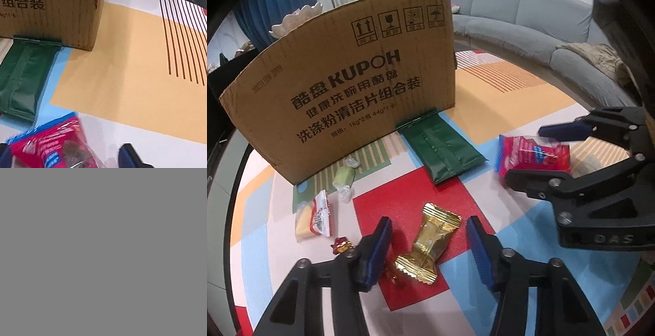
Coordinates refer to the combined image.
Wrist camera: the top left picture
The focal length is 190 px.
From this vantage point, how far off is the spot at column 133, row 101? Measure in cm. Somewhere near 16.9 cm.
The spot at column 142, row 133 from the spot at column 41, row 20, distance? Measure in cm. approx 13.7 cm
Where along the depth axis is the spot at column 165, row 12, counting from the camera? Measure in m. Somewhere near 0.285 m.
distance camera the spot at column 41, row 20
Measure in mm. Approximately 168 mm.
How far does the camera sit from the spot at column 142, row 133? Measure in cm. It's 15.1 cm away.
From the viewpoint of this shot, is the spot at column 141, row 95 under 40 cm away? yes
